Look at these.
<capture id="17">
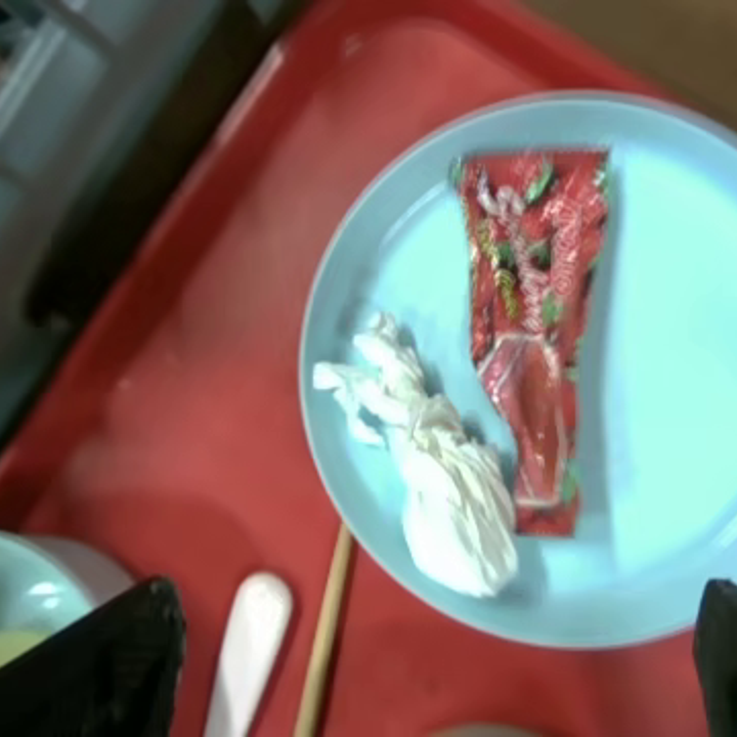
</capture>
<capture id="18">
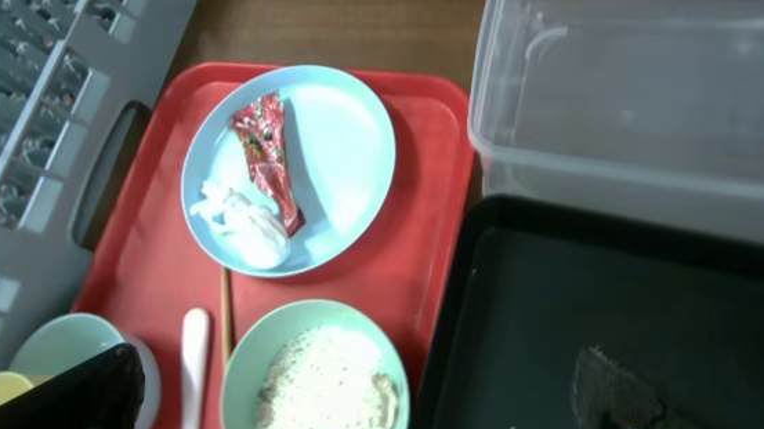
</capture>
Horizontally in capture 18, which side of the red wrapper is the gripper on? Right.
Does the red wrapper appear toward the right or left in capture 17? Right.
